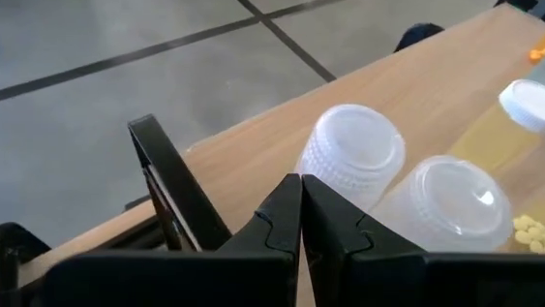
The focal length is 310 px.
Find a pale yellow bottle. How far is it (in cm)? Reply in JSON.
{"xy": [531, 113], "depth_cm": 13.1}
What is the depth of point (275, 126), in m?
0.184
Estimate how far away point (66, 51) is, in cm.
161.0
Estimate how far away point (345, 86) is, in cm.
21.5
